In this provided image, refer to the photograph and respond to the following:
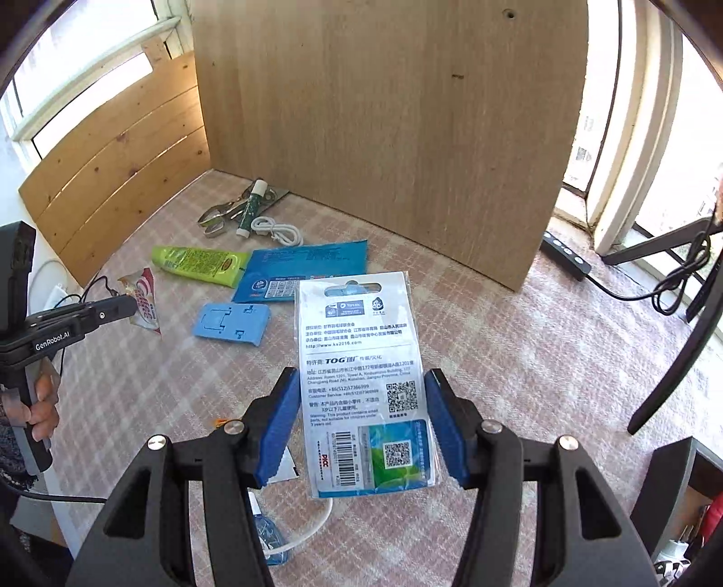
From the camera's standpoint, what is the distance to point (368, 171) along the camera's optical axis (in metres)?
0.228

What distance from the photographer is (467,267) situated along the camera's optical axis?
241 mm

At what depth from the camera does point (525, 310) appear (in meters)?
0.213

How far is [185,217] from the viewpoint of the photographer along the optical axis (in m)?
0.365

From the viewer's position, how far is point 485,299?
0.734 ft

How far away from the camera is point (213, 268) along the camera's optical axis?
275mm

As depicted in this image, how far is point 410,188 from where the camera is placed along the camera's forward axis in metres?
0.213

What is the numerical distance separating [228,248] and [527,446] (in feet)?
1.089

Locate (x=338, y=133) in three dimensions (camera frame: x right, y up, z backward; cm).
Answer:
(-2.1, 15.2, -21.9)

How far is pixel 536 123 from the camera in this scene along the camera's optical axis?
116mm

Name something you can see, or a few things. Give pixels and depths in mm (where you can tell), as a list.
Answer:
- white TOG blister card (362,384): 124 mm
- small bottle (267,538)
- blue phone stand (233,323): 232 mm

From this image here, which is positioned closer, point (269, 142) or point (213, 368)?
point (213, 368)

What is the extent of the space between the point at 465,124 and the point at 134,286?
11.16 inches

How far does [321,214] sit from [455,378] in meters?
0.224

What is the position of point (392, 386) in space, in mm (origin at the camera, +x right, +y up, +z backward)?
(14, -39, -123)

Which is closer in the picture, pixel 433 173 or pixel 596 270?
pixel 433 173

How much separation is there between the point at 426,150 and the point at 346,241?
0.414 ft

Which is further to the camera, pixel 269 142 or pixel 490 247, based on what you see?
pixel 269 142
